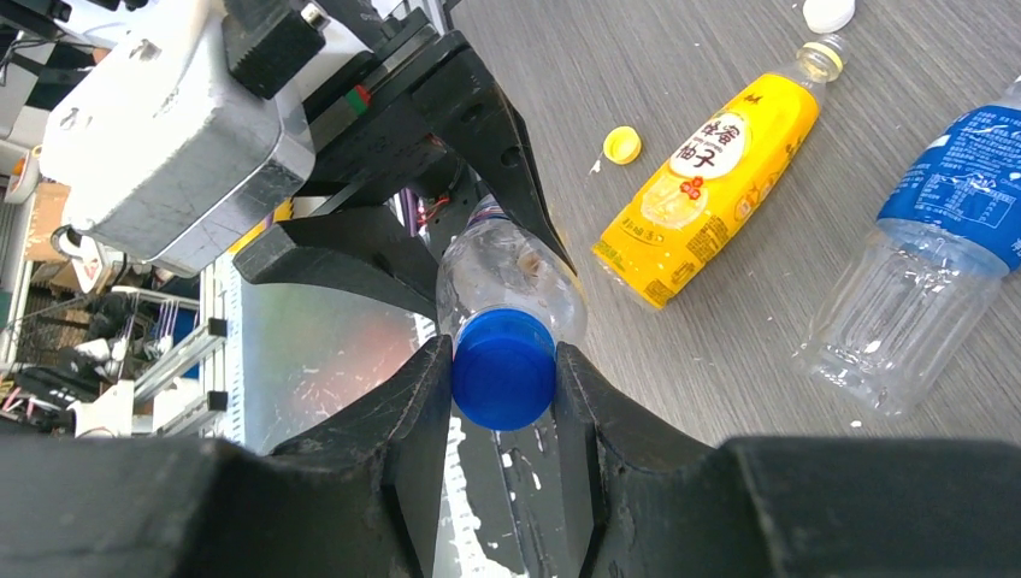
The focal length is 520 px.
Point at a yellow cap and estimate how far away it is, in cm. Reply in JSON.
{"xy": [621, 145], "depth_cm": 44.3}
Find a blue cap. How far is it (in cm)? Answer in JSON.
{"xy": [503, 367], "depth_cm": 13.8}
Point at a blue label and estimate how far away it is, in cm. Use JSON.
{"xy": [966, 183], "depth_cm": 25.9}
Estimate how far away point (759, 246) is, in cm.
36.7
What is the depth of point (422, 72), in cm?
13.8
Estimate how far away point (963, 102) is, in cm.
31.5
